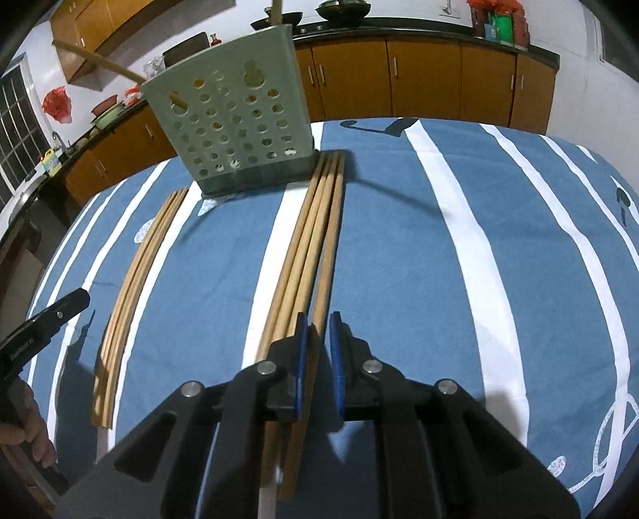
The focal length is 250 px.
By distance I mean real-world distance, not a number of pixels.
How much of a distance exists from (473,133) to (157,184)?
1.490 ft

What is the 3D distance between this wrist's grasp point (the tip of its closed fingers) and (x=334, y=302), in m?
0.020

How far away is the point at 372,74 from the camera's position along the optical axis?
978 millimetres

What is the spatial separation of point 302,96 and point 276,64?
0.145ft

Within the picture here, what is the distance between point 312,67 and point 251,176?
117.7cm

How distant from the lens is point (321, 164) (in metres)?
0.222

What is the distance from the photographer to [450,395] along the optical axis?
0.055m

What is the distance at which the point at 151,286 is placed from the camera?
0.178 metres

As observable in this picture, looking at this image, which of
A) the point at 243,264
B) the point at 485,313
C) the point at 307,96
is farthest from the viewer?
the point at 307,96

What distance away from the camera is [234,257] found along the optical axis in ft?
0.585

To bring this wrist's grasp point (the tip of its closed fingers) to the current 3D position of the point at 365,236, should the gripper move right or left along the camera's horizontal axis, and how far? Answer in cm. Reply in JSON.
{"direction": "right", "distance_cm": 3.2}

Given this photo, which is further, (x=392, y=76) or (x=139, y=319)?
(x=392, y=76)

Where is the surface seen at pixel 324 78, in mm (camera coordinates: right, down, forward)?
(33, -944, 1021)

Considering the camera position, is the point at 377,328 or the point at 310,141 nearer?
the point at 377,328

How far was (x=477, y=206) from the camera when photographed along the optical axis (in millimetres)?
169

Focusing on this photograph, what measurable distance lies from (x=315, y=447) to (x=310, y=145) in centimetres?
22.1

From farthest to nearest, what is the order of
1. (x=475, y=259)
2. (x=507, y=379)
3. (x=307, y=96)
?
(x=307, y=96) → (x=475, y=259) → (x=507, y=379)

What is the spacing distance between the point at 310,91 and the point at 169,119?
1213 millimetres

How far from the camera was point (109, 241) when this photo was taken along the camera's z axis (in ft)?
0.797

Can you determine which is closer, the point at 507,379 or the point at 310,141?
the point at 507,379

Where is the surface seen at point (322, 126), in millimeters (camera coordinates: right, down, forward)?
(6, -179, 294)

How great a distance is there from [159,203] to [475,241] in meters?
0.341

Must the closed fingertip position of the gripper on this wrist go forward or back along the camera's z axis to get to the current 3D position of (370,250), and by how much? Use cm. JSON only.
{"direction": "forward", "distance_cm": 3.1}

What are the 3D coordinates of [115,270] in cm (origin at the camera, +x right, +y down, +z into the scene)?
(-22.5, 1.1, 20.4)

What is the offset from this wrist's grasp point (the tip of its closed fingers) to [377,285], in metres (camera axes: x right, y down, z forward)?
(0.035, -0.022, 0.014)

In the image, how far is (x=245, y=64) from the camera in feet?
0.428

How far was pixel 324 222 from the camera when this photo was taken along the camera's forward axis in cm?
17.6
